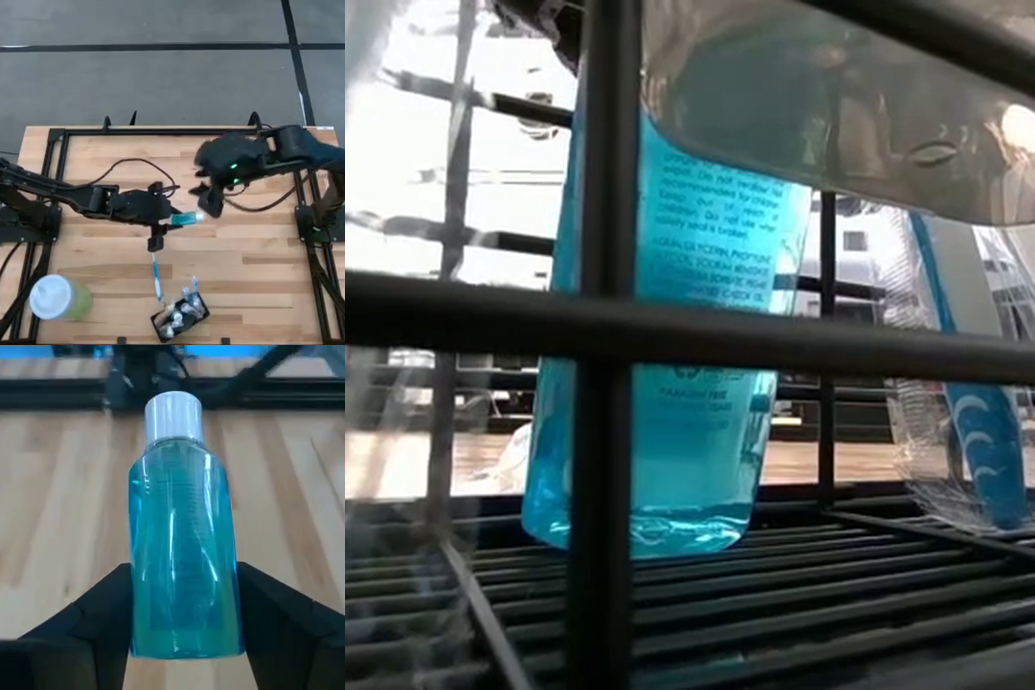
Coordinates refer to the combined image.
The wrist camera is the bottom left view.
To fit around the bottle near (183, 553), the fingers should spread 3.4 cm.
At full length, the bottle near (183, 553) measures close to 8.9 cm.
